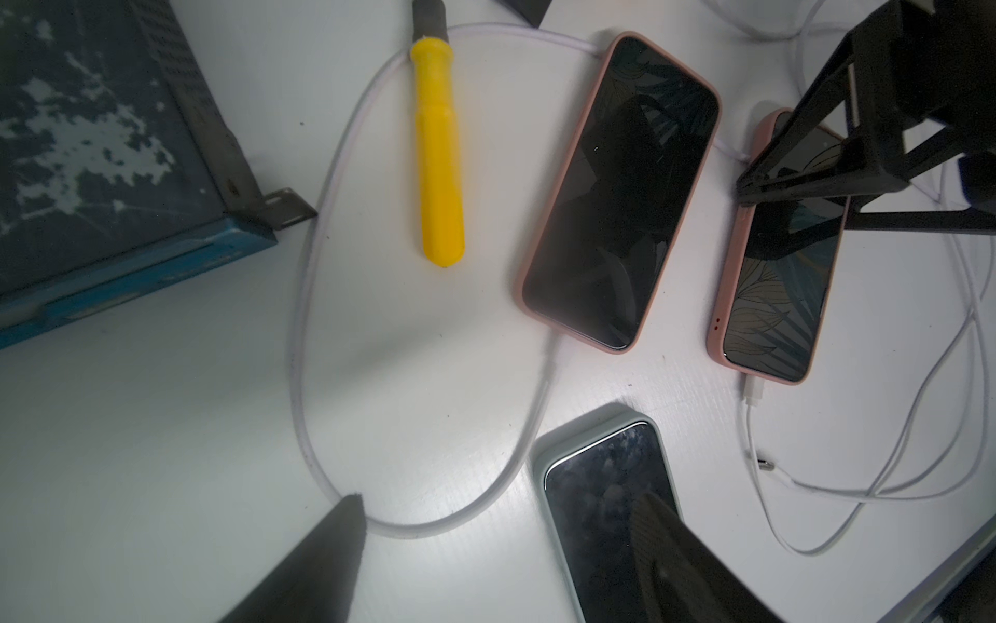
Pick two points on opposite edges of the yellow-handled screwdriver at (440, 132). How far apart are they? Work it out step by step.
True size ≈ 1.8 cm
Edges: (416, 134), (457, 131)
Size in the image = sqrt((457 - 416)^2 + (134 - 131)^2) = 41 px
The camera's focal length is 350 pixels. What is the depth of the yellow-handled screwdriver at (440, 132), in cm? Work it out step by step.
Distance = focal length * true size / size in the image = 350 * 1.8 / 41 = 15.4 cm
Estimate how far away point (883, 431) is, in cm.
24.7
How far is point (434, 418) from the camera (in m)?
0.174
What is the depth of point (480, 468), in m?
0.179
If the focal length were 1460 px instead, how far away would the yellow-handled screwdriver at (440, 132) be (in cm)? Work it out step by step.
Distance = focal length * true size / size in the image = 1460 * 1.8 / 41 = 64.1 cm
